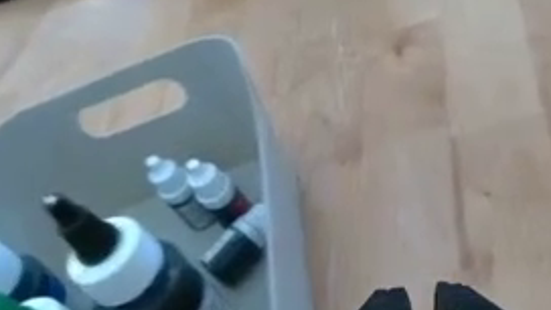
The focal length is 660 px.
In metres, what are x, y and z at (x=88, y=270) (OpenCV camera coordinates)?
(-0.060, 0.038, 0.220)

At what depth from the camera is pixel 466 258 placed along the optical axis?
276mm

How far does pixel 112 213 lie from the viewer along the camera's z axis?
0.377 metres

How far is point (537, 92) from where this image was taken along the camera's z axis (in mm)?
321

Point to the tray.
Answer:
(258, 120)

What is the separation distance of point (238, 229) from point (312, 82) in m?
0.127

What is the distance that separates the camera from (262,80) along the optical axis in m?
0.425

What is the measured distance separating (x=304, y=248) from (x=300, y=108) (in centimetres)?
10.3

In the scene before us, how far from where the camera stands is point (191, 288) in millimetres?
232

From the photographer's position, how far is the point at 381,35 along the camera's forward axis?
15.93 inches

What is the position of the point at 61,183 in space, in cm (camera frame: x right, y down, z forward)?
(-11.2, 1.6, 36.4)

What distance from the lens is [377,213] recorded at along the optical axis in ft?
1.029

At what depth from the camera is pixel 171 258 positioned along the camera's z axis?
232mm

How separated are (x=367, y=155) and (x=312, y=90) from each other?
73 mm

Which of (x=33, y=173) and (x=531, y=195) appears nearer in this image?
(x=531, y=195)

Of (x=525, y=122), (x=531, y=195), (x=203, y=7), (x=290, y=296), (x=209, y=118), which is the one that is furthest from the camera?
(x=203, y=7)

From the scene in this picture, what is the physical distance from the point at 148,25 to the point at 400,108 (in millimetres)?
257

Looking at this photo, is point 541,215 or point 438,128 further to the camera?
point 438,128
